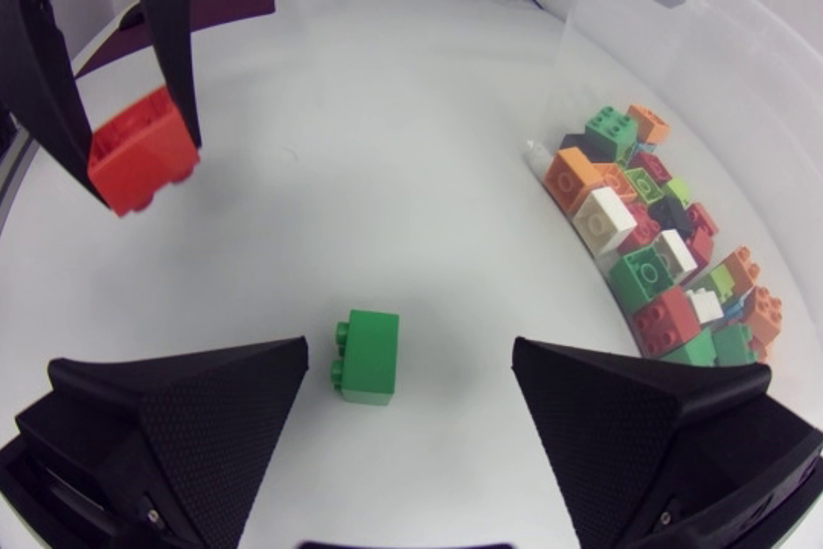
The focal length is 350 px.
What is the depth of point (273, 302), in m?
0.16
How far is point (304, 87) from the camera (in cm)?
26.4
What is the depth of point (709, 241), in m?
0.11
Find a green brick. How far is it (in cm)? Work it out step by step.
Pixel: (371, 356)
Edges: (341, 355), (397, 360)
Size in the image = √((397 - 341)² + (360 - 355)²) = 56 px
Physical size ≈ 2.1 cm
Depth = focal length · physical size / size in the image = 350 · 2.1 / 56 = 13.1 cm
